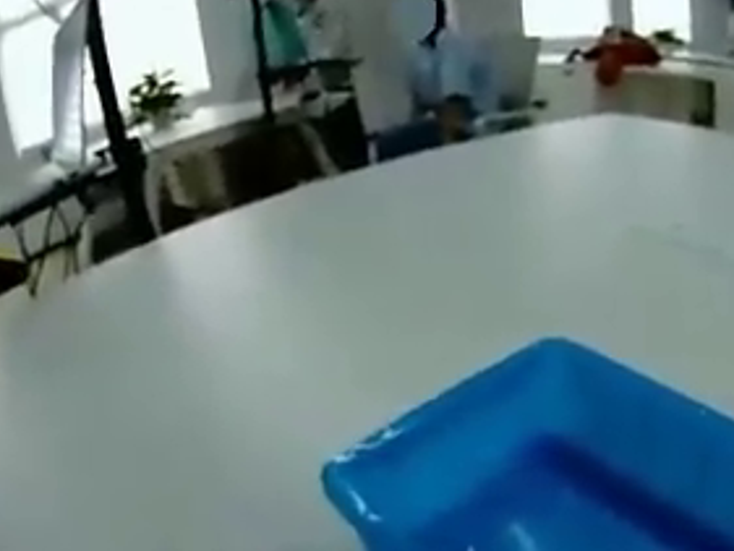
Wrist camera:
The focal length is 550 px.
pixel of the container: (x=622, y=526)
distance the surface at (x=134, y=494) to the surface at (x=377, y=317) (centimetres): 20.3
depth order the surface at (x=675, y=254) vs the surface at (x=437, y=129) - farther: surface at (x=437, y=129)
